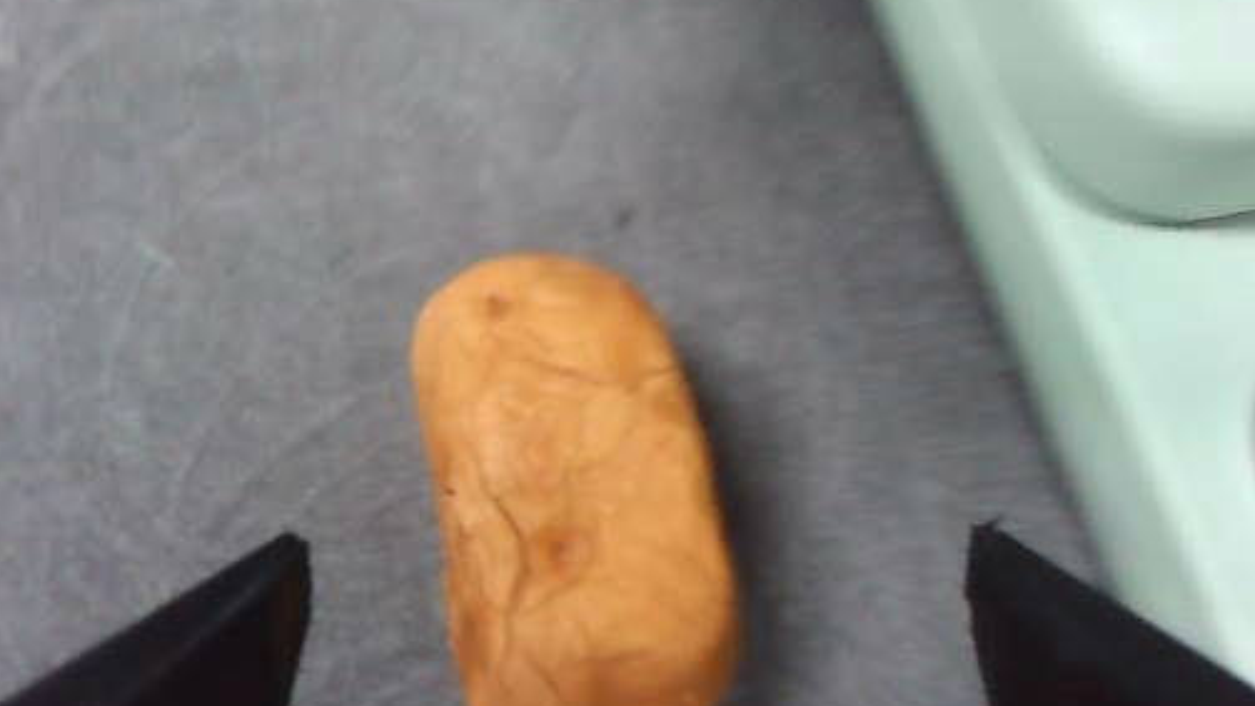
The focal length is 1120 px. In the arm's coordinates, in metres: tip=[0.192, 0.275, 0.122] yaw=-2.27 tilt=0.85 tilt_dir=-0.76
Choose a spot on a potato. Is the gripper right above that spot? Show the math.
Potato: pixel (575, 512)
Where the gripper would land: (616, 659)
Offset right in the picture ≈ -0.007 m
Offset up in the picture ≈ 0.022 m
Picture right, in the arm's axes = (cos(yaw), sin(yaw)) = (cos(-2.27), sin(-2.27)) = (-0.644, -0.765)
Picture up, in the arm's axes = (-sin(yaw), cos(yaw)) = (0.765, -0.644)
Move = offset right × picture right + offset up × picture up = -0.007 × (-0.644, -0.765) + 0.022 × (0.765, -0.644) = (0.021, -0.009) m
New position = tip + move = (0.192, 0.275) + (0.021, -0.009) = (0.213, 0.266) m
Distance to move = √(0.021² + (-0.009)²) = 0.023 m
Lined up (within 0.02 m)? 0.023 ≥ 0.02, so no
